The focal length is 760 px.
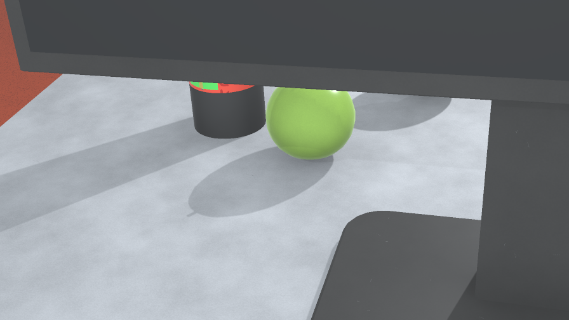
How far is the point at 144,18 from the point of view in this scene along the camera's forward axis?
36.9 cm

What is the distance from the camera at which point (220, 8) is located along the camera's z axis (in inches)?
14.00

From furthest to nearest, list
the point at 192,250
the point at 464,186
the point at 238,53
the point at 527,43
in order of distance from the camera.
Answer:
the point at 464,186 > the point at 192,250 > the point at 238,53 > the point at 527,43

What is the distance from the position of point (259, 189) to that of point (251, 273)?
97 mm

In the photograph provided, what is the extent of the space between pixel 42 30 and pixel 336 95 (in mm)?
225

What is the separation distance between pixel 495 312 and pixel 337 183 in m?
0.172

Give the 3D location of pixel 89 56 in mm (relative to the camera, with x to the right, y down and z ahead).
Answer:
(-99, -53, 388)

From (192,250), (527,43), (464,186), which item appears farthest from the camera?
(464,186)

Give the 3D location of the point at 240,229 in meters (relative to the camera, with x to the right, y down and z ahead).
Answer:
(-0.028, 0.045, 0.496)

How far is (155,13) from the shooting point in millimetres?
366

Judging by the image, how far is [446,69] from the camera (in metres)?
0.341

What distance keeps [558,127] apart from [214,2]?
169 mm

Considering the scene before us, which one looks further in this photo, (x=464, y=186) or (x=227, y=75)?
(x=464, y=186)

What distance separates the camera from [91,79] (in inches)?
28.97

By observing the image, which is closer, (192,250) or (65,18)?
(65,18)

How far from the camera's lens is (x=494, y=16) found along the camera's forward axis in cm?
32.3

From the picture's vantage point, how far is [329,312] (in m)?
0.405

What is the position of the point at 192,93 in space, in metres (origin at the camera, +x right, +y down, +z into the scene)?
(-0.074, -0.054, 0.610)

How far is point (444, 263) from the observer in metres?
0.437

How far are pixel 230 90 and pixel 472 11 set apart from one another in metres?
0.293

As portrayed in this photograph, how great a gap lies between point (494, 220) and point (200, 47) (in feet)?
0.555

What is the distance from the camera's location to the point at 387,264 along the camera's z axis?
0.439 meters

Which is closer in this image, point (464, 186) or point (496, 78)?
point (496, 78)
